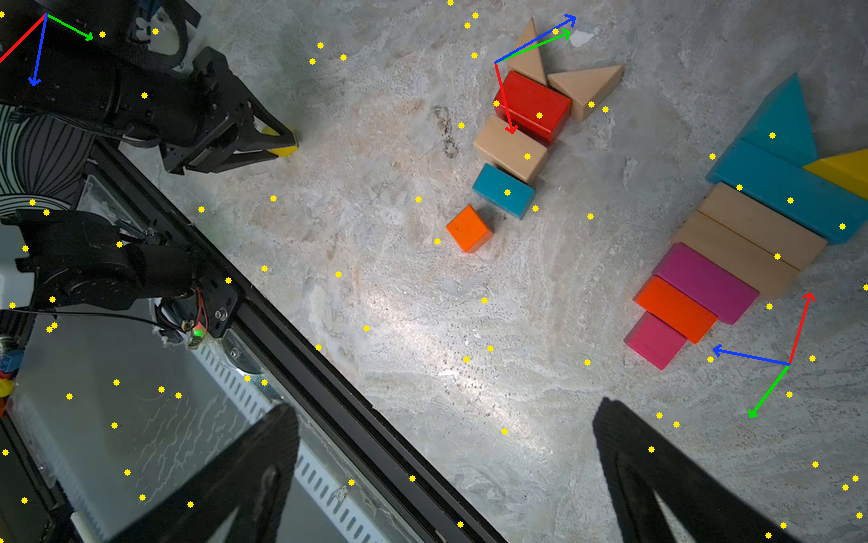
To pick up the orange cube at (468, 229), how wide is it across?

About 0.030 m.

